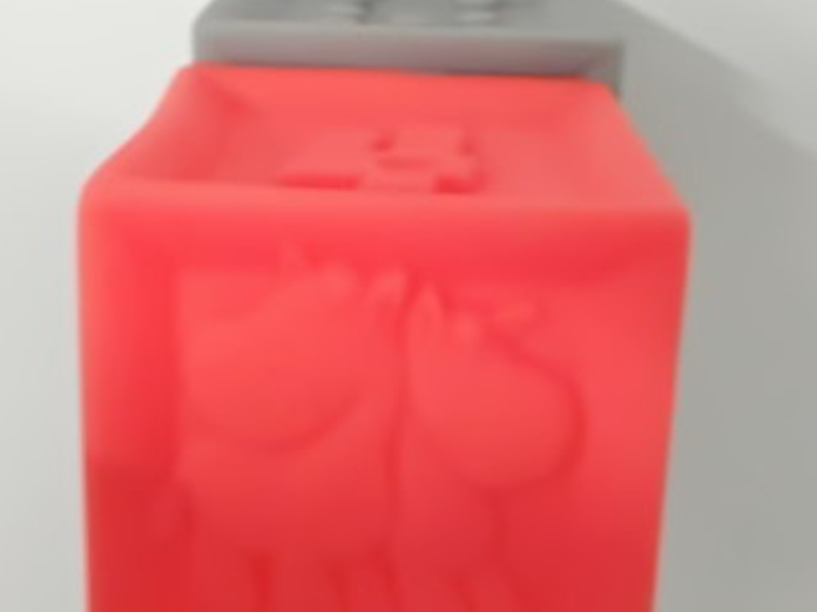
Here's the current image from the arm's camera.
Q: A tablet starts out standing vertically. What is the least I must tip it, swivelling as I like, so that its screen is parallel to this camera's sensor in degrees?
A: 69°
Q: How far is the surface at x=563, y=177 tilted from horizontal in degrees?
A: 90°
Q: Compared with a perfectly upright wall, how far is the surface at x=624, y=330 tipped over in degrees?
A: 90°
